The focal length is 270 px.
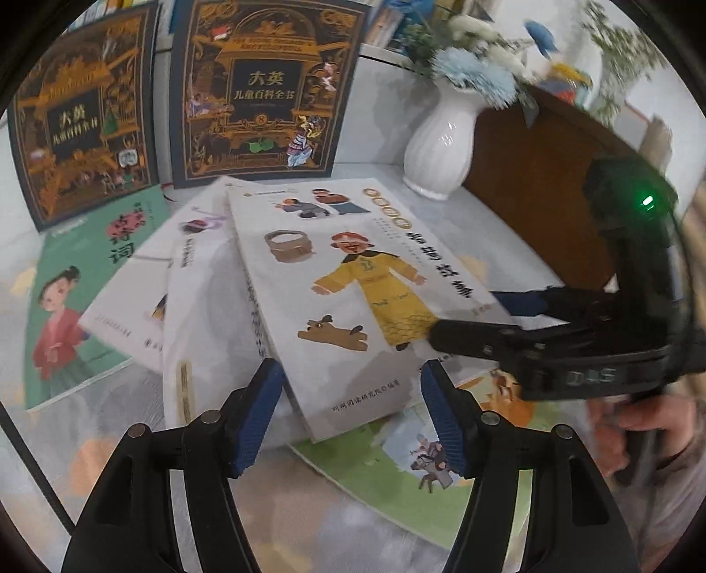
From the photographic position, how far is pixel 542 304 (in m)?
0.17

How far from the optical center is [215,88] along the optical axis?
0.619ft

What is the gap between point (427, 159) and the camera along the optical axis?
0.32 metres

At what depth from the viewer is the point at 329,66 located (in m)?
0.21

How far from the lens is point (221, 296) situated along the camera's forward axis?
15.3 cm

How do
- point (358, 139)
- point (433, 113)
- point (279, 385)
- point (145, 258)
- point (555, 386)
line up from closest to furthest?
point (555, 386), point (279, 385), point (145, 258), point (433, 113), point (358, 139)

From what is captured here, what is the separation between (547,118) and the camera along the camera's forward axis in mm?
260

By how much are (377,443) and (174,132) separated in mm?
329

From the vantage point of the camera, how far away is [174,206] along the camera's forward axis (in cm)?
22.9

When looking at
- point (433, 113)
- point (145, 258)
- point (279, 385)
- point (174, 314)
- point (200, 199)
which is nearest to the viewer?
point (279, 385)

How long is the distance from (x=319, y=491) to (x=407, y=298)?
0.420 feet

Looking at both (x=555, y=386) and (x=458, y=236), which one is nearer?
(x=555, y=386)

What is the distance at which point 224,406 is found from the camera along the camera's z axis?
0.257 ft

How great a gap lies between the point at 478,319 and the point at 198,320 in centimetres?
18.1

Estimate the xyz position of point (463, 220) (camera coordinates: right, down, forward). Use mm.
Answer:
(155, -100, 337)

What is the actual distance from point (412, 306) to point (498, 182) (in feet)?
1.18

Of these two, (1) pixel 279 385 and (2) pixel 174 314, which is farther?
(2) pixel 174 314

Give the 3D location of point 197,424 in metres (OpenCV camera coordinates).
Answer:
(-0.048, 0.041, 0.067)

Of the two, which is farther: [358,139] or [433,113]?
[358,139]

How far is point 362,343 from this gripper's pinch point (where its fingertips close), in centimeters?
1.9

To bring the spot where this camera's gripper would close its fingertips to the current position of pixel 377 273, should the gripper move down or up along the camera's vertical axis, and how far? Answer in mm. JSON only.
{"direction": "up", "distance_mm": 48}

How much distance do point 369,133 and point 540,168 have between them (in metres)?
0.27

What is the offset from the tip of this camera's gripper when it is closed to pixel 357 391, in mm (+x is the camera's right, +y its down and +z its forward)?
(4, 14, -3)

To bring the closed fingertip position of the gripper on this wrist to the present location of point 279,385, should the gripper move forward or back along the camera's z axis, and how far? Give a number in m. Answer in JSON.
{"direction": "back", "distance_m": 0.020}

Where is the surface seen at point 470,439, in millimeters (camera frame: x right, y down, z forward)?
(36, 43, 66)

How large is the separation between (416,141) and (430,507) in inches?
15.11

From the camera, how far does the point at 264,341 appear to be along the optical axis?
0.14 meters
